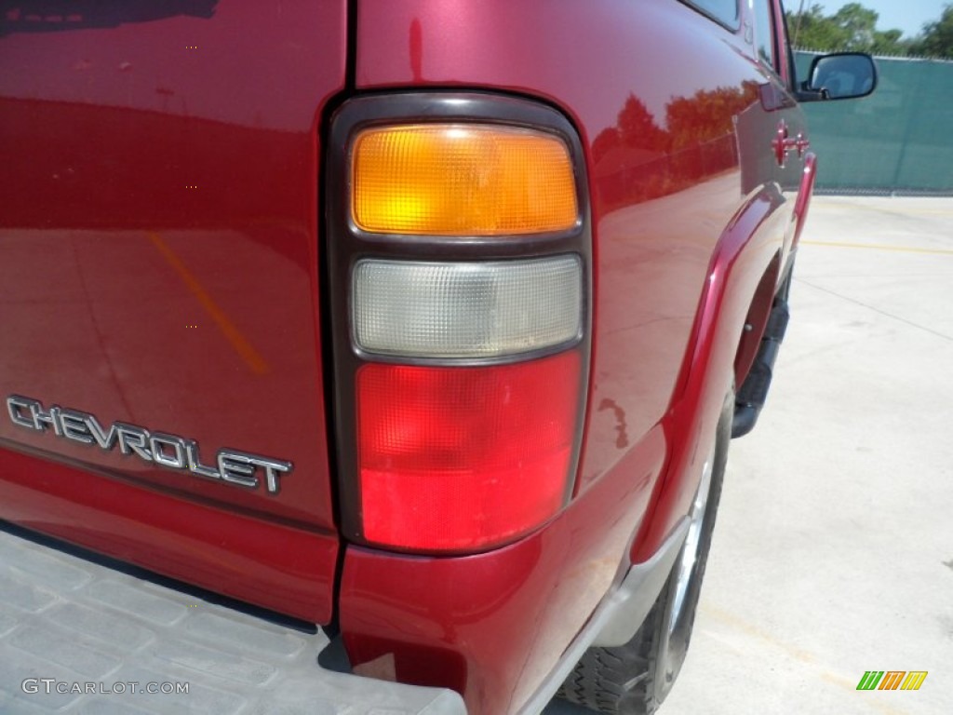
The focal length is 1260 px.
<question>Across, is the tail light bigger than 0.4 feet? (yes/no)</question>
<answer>yes</answer>
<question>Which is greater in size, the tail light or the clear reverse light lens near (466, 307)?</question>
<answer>the tail light</answer>
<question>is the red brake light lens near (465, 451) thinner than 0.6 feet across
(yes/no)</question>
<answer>no</answer>
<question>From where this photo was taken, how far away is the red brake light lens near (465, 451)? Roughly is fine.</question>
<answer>4 feet</answer>
